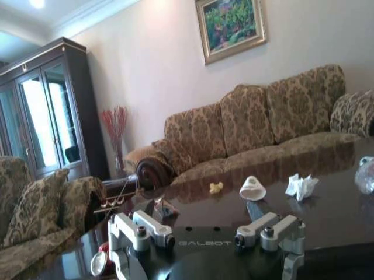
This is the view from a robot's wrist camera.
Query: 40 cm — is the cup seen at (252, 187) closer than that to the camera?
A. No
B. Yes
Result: A
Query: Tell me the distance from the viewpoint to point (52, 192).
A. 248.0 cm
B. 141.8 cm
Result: B
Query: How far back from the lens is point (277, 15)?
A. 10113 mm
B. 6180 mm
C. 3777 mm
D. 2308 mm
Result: D
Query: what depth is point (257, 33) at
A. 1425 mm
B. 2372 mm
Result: B
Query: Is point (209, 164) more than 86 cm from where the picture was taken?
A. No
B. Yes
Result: B
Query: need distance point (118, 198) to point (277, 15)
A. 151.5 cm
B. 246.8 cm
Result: B
